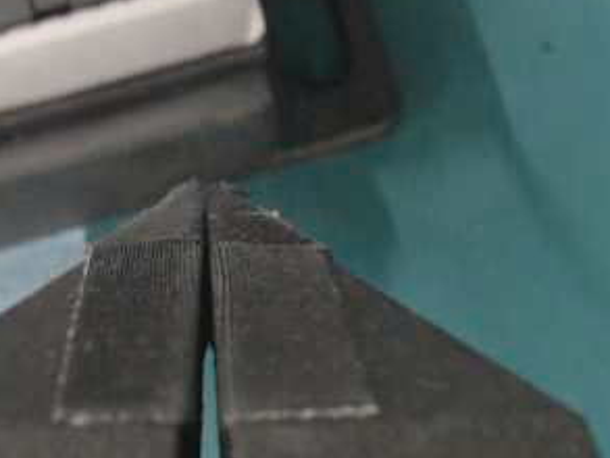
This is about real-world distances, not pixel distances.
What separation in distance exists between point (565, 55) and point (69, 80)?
0.424 ft

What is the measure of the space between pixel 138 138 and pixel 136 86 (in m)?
0.01

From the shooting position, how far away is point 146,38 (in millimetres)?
280

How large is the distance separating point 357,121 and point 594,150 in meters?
0.06

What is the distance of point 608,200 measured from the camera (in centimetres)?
33.0

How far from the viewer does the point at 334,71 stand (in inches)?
13.23

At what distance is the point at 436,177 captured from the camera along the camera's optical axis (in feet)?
1.08

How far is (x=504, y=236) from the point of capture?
0.33 meters

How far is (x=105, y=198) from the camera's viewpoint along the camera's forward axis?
30.9 cm

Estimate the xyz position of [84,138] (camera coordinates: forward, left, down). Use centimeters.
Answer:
(28.4, 4.7, -1.9)

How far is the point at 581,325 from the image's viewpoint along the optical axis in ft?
1.06

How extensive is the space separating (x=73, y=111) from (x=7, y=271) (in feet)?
0.19

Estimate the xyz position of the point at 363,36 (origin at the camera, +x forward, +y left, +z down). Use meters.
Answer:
(0.329, -0.014, -0.047)

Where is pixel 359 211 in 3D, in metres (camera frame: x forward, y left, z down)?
(0.328, -0.013, -0.004)

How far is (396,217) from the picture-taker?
32.8 centimetres

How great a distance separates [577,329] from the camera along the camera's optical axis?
322 mm

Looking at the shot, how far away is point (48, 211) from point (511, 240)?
4.32 inches

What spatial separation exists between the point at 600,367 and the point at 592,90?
6.8cm
